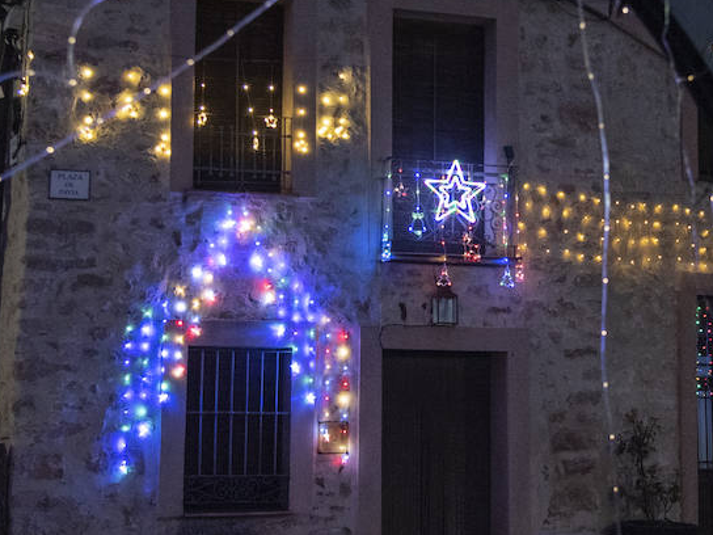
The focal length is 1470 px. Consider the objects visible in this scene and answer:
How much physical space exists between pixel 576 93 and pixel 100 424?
5.01m

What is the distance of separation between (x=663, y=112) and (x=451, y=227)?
2477mm

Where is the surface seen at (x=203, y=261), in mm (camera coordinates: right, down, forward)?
(-1187, -53, 11596)

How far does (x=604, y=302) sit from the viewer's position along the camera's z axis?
12.2m

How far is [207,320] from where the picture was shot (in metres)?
11.6

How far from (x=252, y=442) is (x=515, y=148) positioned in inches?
132

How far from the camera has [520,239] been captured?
12.6 metres

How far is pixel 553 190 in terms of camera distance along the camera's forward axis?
12.7 m

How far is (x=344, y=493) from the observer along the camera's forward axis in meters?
11.8

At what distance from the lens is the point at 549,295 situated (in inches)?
498

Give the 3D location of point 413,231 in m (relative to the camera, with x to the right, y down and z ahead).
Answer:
(0.48, -0.30, 12.24)

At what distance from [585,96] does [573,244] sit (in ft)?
4.42

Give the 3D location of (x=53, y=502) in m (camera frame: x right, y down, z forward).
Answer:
(-2.22, 1.71, 11.11)

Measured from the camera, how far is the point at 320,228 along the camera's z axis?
39.1 feet

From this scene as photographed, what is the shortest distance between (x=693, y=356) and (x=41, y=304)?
5.76m

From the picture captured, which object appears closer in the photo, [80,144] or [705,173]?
[80,144]

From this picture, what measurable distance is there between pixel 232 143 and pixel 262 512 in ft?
9.60

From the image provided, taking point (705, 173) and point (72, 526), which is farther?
point (705, 173)

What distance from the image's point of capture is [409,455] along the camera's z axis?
40.9 feet

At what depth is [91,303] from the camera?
448 inches
